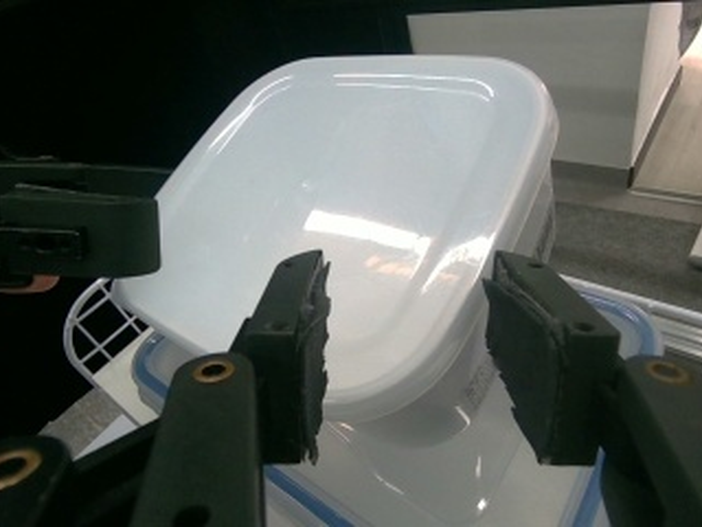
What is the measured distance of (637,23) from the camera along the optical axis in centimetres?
118.8

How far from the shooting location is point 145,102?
100.8cm

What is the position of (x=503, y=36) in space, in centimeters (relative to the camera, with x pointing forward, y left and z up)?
(140.9, -45.9, 68.2)

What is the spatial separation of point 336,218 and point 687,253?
4.750 feet

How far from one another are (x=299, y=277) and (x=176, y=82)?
1.094 metres

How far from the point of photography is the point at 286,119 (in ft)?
0.742

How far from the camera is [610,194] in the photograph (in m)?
1.526

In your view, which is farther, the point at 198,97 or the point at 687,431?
the point at 198,97

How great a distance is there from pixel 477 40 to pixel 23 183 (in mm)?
1537

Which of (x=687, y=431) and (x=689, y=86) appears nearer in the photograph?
(x=687, y=431)

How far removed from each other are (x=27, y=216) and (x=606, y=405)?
0.146 metres

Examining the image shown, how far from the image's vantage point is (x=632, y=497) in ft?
0.205

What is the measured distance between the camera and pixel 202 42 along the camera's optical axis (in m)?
1.056

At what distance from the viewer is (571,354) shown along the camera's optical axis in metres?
0.068

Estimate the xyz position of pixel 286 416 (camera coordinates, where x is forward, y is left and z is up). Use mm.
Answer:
(75, 10, -24)

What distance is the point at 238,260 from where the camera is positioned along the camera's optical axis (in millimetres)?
195

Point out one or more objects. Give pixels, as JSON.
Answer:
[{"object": "blue-edged lid", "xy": [376, 488]}]

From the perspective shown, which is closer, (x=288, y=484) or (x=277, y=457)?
(x=277, y=457)
